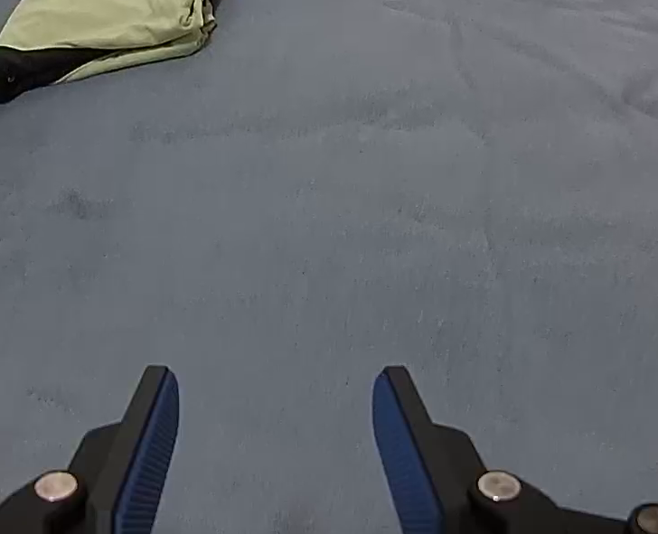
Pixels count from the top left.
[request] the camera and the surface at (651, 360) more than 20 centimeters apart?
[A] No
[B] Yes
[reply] B
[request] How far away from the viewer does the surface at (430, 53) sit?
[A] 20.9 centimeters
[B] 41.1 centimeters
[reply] B
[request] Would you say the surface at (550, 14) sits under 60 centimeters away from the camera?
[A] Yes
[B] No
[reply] A
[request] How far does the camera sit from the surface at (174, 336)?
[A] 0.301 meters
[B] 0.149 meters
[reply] A
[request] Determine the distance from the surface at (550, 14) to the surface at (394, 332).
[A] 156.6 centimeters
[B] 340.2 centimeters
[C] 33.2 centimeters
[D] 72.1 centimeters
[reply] C
